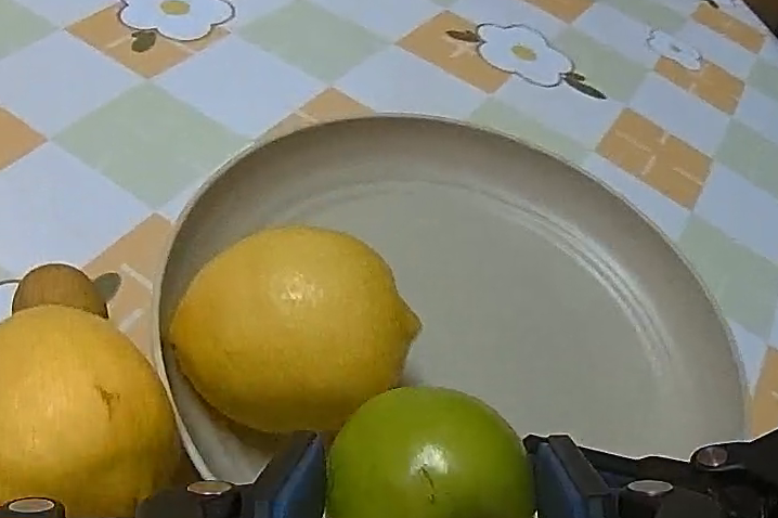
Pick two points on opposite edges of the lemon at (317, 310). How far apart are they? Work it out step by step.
True size ≈ 6.0 cm
Edge pixels: (204, 398), (383, 260)
Apparent size = √((383 − 204)² + (398 − 260)²) = 226 px
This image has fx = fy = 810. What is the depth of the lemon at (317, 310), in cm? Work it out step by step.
Depth = focal length × true size / apparent size = 810 × 6.0 / 226 = 21.5 cm
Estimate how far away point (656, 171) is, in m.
0.384
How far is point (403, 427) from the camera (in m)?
0.155
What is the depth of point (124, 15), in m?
0.347
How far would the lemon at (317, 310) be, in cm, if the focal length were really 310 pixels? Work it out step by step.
Depth = focal length × true size / apparent size = 310 × 6.0 / 226 = 8.2 cm
